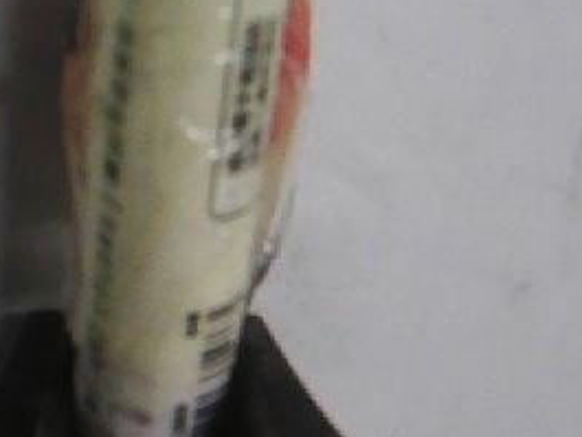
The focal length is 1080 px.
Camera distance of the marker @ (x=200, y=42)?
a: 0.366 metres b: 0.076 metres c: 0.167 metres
b: 0.076 metres
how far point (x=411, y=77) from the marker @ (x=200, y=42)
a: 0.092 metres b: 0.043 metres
b: 0.043 metres
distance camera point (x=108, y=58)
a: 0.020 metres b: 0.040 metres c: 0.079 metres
c: 0.079 metres
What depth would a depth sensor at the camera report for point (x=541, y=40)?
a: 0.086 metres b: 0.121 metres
b: 0.121 metres
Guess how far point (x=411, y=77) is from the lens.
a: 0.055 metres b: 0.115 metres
b: 0.115 metres
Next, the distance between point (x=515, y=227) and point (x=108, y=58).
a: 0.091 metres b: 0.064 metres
b: 0.064 metres
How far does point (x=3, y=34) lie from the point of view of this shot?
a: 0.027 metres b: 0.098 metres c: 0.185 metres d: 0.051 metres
b: 0.098 metres
